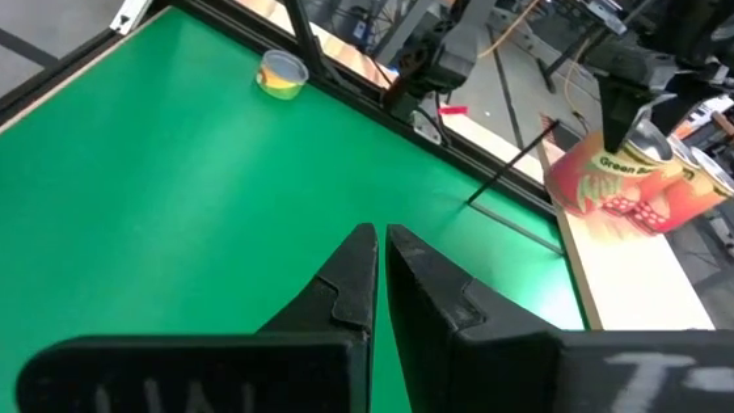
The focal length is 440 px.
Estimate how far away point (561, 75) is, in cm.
416.4
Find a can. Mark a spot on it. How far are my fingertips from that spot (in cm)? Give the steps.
Where the fingertips would meet: pixel (395, 251), depth ≈ 10.9 cm
Can: pixel (591, 175), depth ≈ 42.5 cm
Forward = object depth - fingertip depth = 42.5 - 10.9 = 31.6 cm
Right of the fingertips ≈ 22.4 cm
Down from the fingertips ≈ -2.1 cm
Distance = √(forward² + right² + down²) = √(31.6² + 22.4² + (-2.1)²) = 38.8 cm
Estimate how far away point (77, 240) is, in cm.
33.0
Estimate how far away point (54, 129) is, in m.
0.382
